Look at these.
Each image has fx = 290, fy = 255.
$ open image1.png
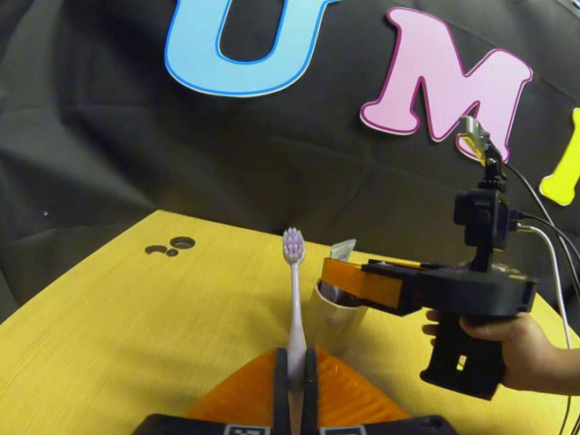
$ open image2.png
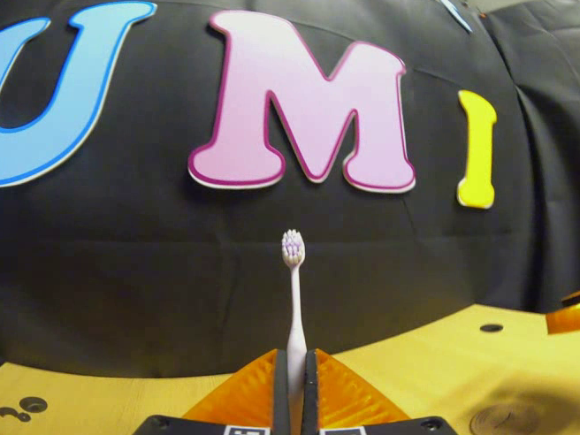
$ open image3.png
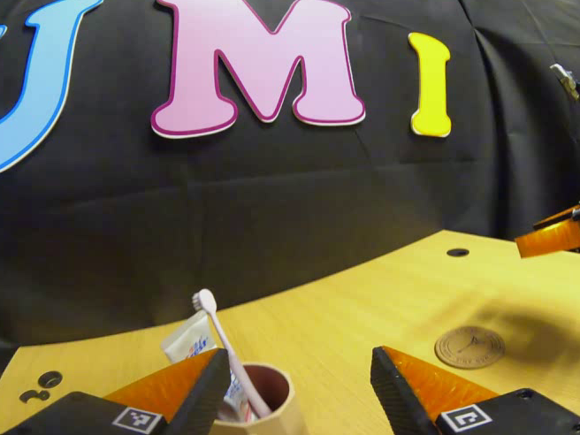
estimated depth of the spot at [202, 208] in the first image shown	624 mm.
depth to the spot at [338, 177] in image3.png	484 mm.
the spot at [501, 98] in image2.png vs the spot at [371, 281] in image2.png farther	The spot at [501, 98] in image2.png.
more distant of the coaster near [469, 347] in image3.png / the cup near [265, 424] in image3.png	The coaster.
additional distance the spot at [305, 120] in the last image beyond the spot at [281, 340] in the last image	78 mm.
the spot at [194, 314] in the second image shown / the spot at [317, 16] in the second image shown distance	554 mm.
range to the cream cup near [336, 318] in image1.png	302 mm.
